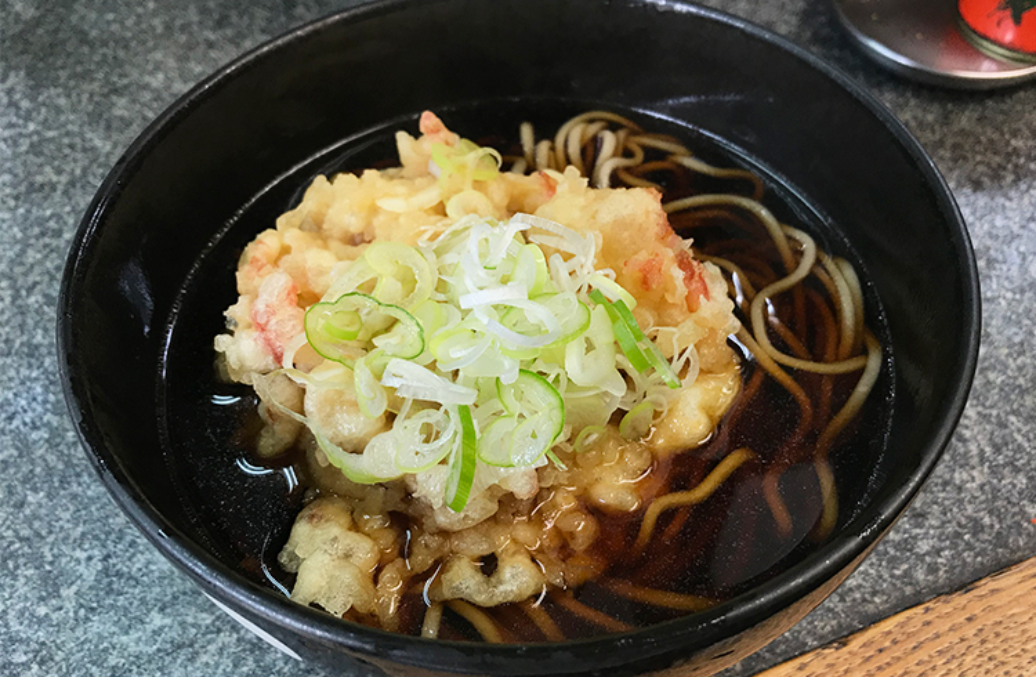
To grasp the pink shrimp piece @ <276, 312>, the gripper must open about 0.01 meters.
The longest side of the onion green part @ <462, 462> is approximately 0.02 meters.
The actual length of the sliced green onion @ <361, 329> is close to 0.02 meters.
